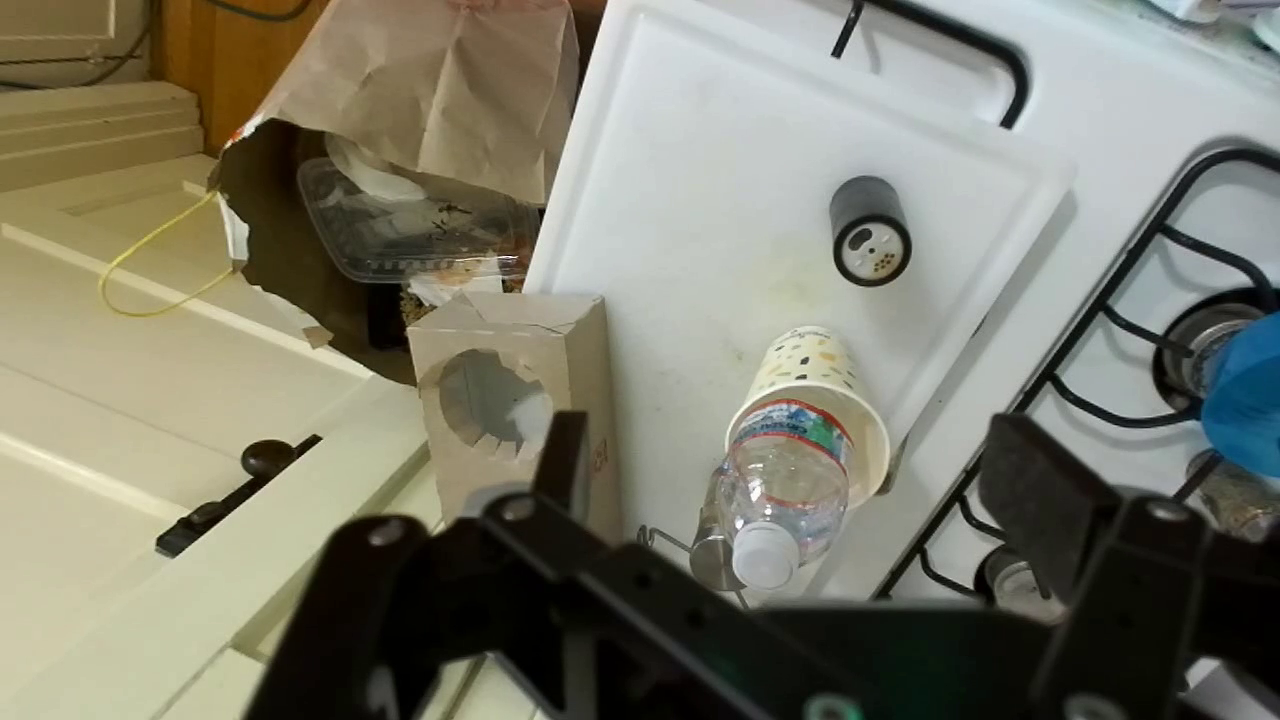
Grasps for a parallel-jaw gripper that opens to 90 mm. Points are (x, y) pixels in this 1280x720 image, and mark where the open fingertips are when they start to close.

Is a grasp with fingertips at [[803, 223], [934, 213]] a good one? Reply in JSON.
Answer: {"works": true}

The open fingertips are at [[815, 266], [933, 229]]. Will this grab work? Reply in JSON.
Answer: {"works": true}

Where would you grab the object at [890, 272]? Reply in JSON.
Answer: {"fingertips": [[813, 246], [926, 219]]}

